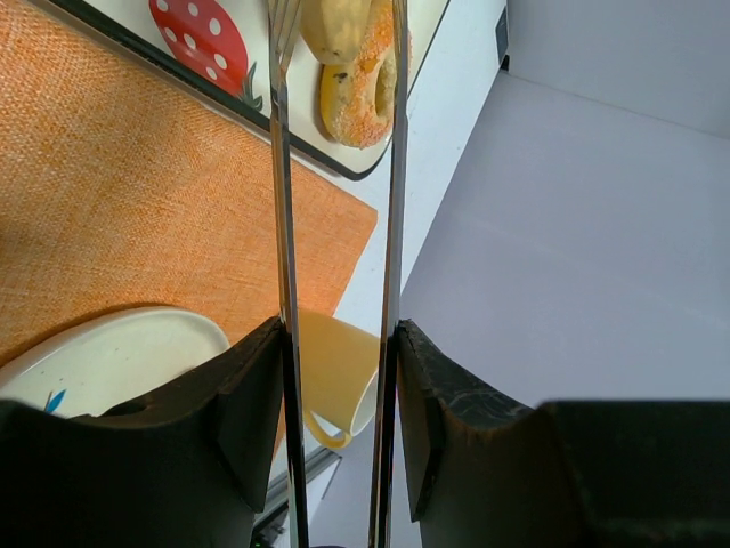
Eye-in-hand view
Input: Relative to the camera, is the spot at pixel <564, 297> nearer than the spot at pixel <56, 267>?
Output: Nope
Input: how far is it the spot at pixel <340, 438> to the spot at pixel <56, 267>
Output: 28.3 centimetres
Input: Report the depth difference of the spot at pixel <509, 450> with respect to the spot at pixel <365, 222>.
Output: -38.1 centimetres
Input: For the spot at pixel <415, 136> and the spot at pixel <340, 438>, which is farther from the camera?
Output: The spot at pixel <415, 136>
